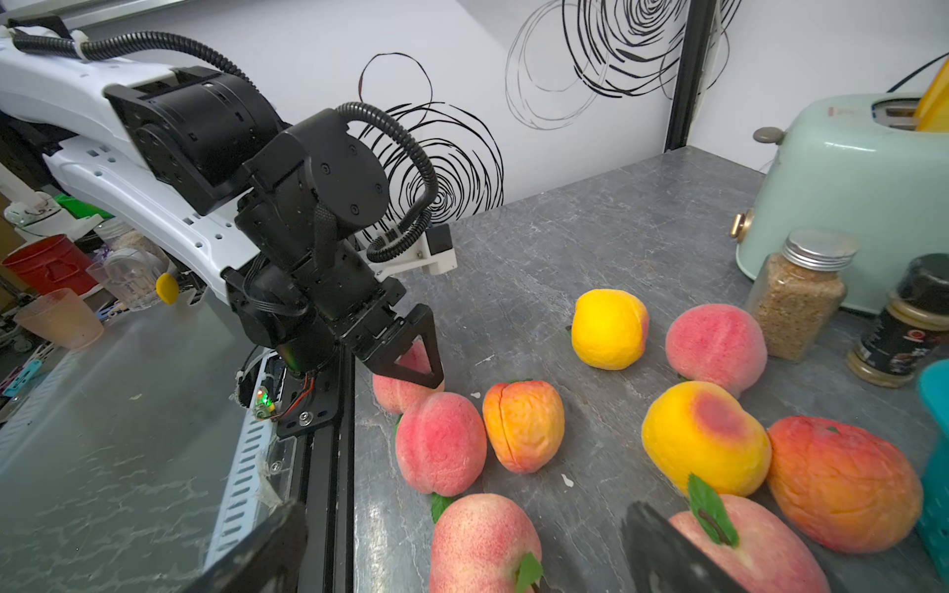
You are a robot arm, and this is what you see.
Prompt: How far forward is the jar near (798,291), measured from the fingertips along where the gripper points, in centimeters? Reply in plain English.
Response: The gripper's remaining advance to be level with the jar near (798,291) is 18.9 centimeters.

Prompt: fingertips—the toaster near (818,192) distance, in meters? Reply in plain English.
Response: Distance from the claw tips to the toaster near (818,192) is estimated at 0.408 meters.

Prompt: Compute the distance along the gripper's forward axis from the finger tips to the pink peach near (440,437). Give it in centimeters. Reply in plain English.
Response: The along-axis distance from the fingertips to the pink peach near (440,437) works out to 12.1 centimeters.

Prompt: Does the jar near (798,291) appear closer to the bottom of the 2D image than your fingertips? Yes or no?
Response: No.

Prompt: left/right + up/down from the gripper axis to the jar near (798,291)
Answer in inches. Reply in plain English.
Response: In the gripper frame, pointing the fingers straight at the jar near (798,291) calls for a shift of 11.0 inches right and 1.3 inches down.

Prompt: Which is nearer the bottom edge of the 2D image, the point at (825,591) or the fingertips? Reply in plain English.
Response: The point at (825,591) is closer to the bottom edge than the fingertips.

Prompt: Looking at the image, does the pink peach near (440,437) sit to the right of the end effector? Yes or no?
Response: no

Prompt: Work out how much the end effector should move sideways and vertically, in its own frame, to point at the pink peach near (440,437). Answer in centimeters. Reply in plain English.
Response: In the gripper's frame, pointing the fingers straight at the pink peach near (440,437) calls for a shift of 2.1 centimeters left and 11.9 centimeters down.

